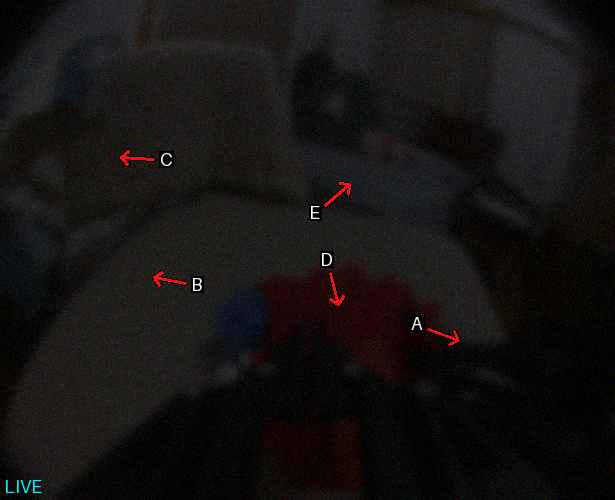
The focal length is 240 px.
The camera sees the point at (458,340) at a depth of fourteen centimetres.
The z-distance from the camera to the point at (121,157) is twenty-four centimetres.
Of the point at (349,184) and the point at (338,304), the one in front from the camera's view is the point at (338,304).
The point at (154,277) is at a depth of twenty-four centimetres.
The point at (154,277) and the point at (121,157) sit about twenty centimetres from each other.
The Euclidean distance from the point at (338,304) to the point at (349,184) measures sixty-five centimetres.
